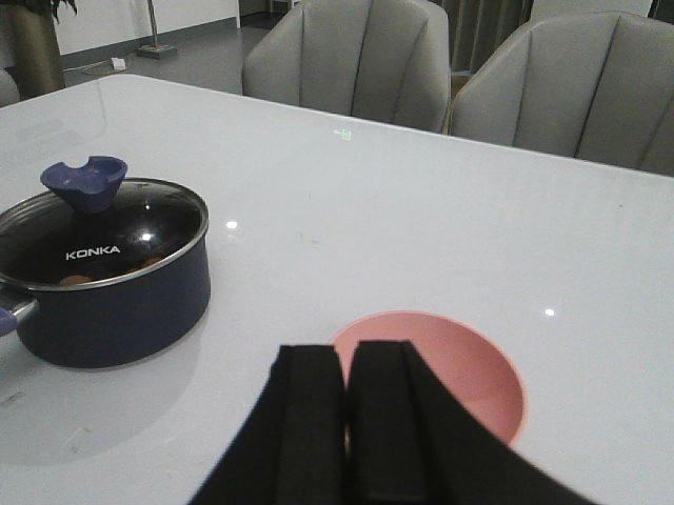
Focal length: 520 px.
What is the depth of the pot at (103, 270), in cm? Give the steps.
Real size ≈ 16.4 cm
Opposite edges: (105, 157), (105, 366)
Size in the image = 366 − 157 = 209 px
Depth = focal length × real size / size in the image = 520 × 16.4 / 209 = 40.8 cm
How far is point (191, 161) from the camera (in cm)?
75.3
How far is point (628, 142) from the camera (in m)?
0.979
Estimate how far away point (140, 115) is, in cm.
90.6
